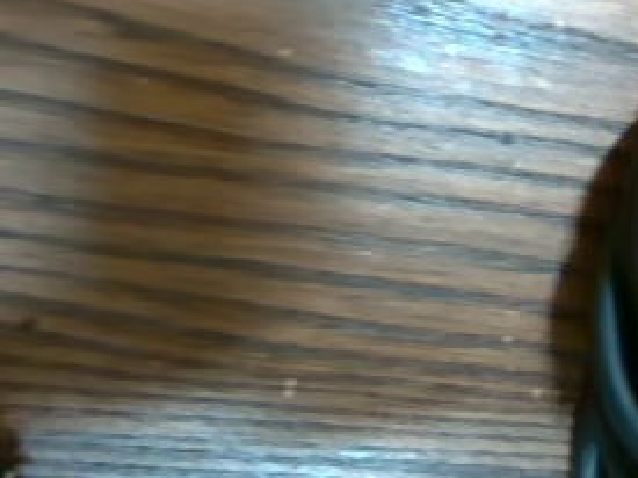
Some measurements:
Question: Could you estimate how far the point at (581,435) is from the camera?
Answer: 4.2 in

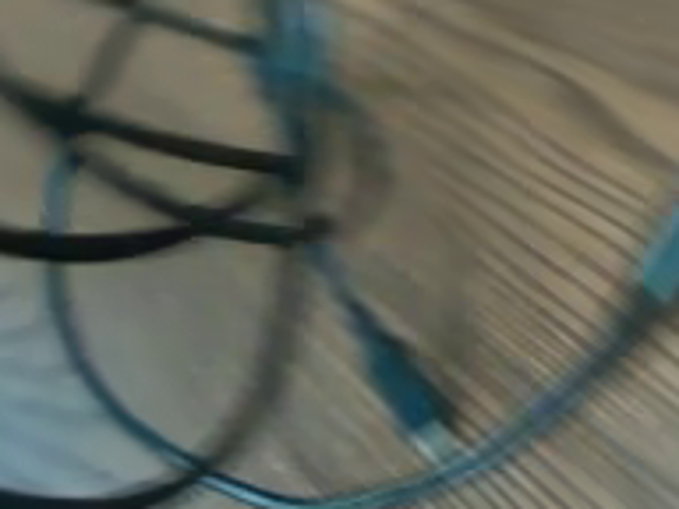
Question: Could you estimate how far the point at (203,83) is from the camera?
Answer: 16.0 in

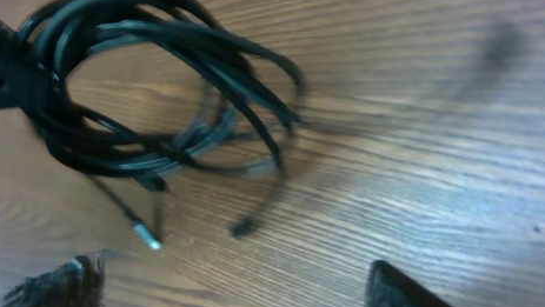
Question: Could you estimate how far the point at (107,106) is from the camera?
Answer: 15.8 in

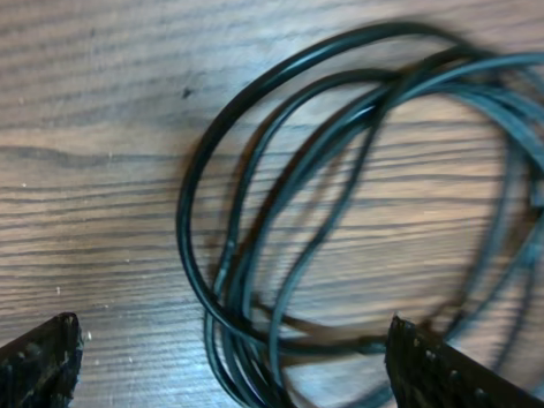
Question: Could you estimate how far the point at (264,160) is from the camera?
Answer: 5.8 in

